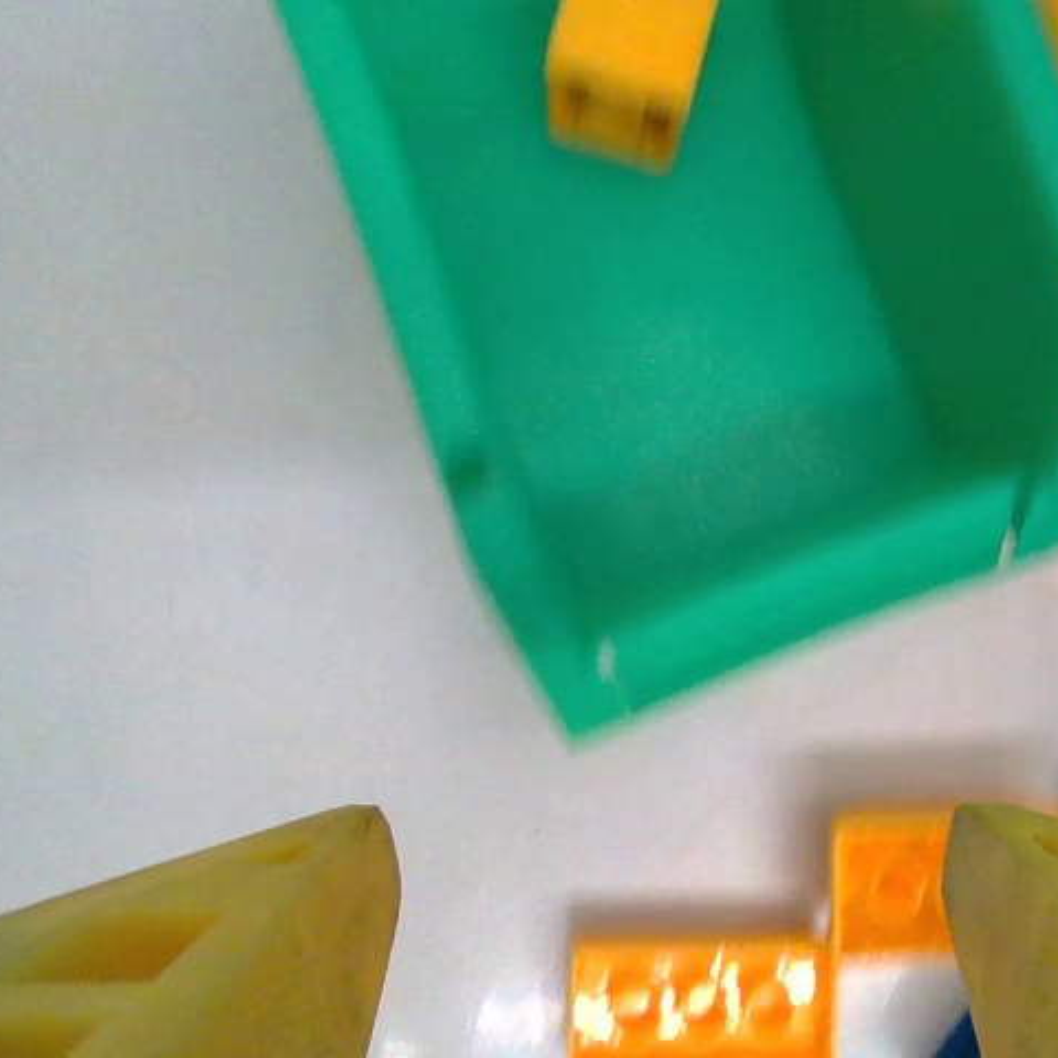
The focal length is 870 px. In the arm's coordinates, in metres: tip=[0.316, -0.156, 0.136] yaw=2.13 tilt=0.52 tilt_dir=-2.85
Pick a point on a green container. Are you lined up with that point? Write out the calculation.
Green container: at (759, 395)
Going straight down, the gripper lands at: (608, 720)
Offset right in the picture ≈ 0.041 m
Offset up in the picture ≈ 0.072 m
Picture right, in the arm's axes = (cos(yaw), sin(yaw)) = (cos(2.13), sin(2.13)) = (-0.531, 0.848)
Picture up, in the arm's axes = (-sin(yaw), cos(yaw)) = (-0.848, -0.531)
Move = offset right * picture right + offset up * picture up = 0.041 * (-0.531, 0.848) + 0.072 * (-0.848, -0.531) = (-0.083, -0.003) m
Target = tip + move = (0.316, -0.156) + (-0.083, -0.003) = (0.233, -0.159) m
Length of the move = sqrt((-0.083)^2 + (-0.003)^2) = 0.083 m
Lined up (within 0.02 m)? 0.083 >= 0.02, so no
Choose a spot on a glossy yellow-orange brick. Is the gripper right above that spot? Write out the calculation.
Glossy yellow-orange brick: at (646, 997)
Going straight down, the gripper lands at: (608, 720)
Offset right in the picture ≈ 0.010 m
Offset up in the picture ≈ -0.071 m
Picture right, in the arm's axes = (cos(yaw), sin(yaw)) = (cos(2.13), sin(2.13)) = (-0.531, 0.848)
Picture up, in the arm's axes = (-sin(yaw), cos(yaw)) = (-0.848, -0.531)
Move = offset right * picture right + offset up * picture up = 0.010 * (-0.531, 0.848) + (-0.071) * (-0.848, -0.531) = (0.055, 0.046) m
Target = tip + move = (0.316, -0.156) + (0.055, 0.046) = (0.371, -0.110) m
Length of the move = sqrt(0.055^2 + 0.046^2) = 0.072 m
Lined up (within 0.02 m)? 0.072 >= 0.02, so no
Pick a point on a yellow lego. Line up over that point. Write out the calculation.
Yellow lego: at (622, 56)
Going straight down, the gripper lands at: (608, 720)
Offset right in the picture ≈ 0.004 m
Offset up in the picture ≈ 0.137 m
Picture right, in the arm's axes = (cos(yaw), sin(yaw)) = (cos(2.13), sin(2.13)) = (-0.531, 0.848)
Picture up, in the arm's axes = (-sin(yaw), cos(yaw)) = (-0.848, -0.531)
Move = offset right * picture right + offset up * picture up = 0.004 * (-0.531, 0.848) + 0.137 * (-0.848, -0.531) = (-0.118, -0.069) m
Target = tip + move = (0.316, -0.156) + (-0.118, -0.069) = (0.198, -0.225) m
Length of the move = sqrt((-0.118)^2 + (-0.069)^2) = 0.137 m
Lined up before moving (within 0.02 m)? 0.137 >= 0.02, so no
